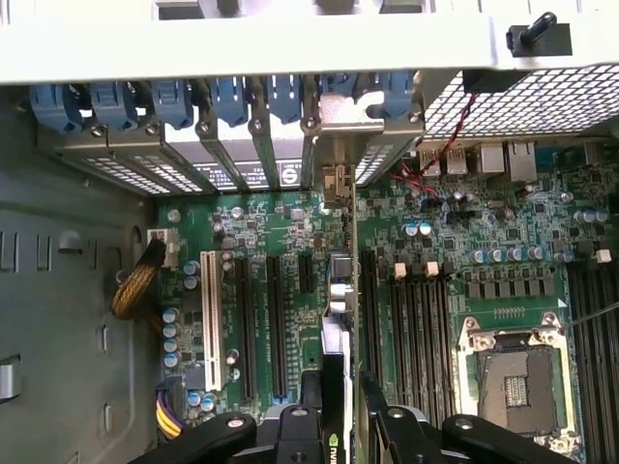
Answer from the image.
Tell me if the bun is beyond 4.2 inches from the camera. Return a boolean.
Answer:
There isn't a bun in this view.
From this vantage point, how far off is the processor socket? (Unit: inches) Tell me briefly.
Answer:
About 10.0 inches.
